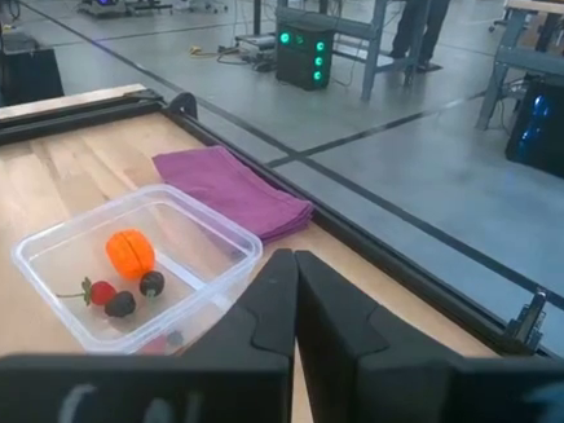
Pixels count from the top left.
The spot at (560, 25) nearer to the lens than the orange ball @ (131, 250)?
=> no
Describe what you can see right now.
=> A clear plastic container holding an orange object, a red strawberry-like item and two dark berry-like items sits on a wooden table beside a purple cloth, with a workshop-like floor and computers in the background.
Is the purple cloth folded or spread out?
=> Folded
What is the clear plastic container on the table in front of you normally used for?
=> Storing food
